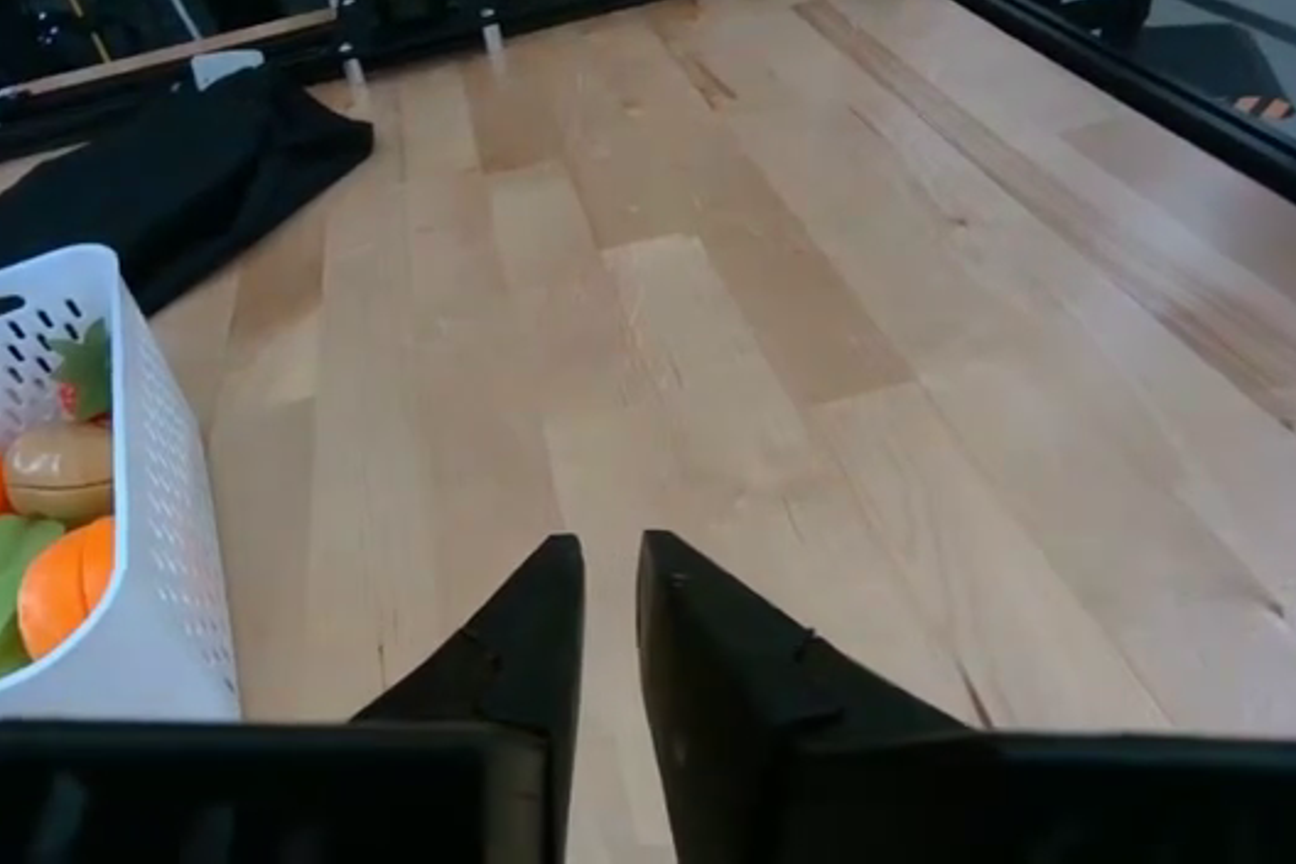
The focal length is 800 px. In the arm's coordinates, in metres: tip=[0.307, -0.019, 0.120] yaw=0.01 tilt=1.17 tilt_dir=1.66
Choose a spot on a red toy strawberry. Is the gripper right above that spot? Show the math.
Red toy strawberry: pixel (82, 374)
Spot straight below the gripper: below the picture
Offset right in the picture ≈ -0.196 m
Offset up in the picture ≈ 0.162 m
Picture right, in the arm's axes = (cos(yaw), sin(yaw)) = (cos(0.01), sin(0.01)) = (1.000, 0.010)
Picture up, in the arm's axes = (-sin(yaw), cos(yaw)) = (-0.010, 1.000)
Move = offset right × picture right + offset up × picture up = -0.196 × (1.000, 0.010) + 0.162 × (-0.010, 1.000) = (-0.198, 0.160) m
New position = tip + move = (0.307, -0.019) + (-0.198, 0.160) = (0.109, 0.141) m
Length of the move = √((-0.198)² + 0.160²) = 0.255 m
Lined up (within 0.02 m)? 0.255 ≥ 0.02, so no
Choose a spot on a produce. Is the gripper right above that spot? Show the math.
Produce: pixel (60, 455)
Spot straight below the gripper: below the picture
Offset right in the picture ≈ -0.202 m
Offset up in the picture ≈ 0.134 m
Picture right, in the arm's axes = (cos(yaw), sin(yaw)) = (cos(0.01), sin(0.01)) = (1.000, 0.010)
Picture up, in the arm's axes = (-sin(yaw), cos(yaw)) = (-0.010, 1.000)
Move = offset right × picture right + offset up × picture up = -0.202 × (1.000, 0.010) + 0.134 × (-0.010, 1.000) = (-0.203, 0.132) m
New position = tip + move = (0.307, -0.019) + (-0.203, 0.132) = (0.104, 0.113) m
Length of the move = √((-0.203)² + 0.132²) = 0.242 m
Lined up (within 0.02 m)? 0.242 ≥ 0.02, so no
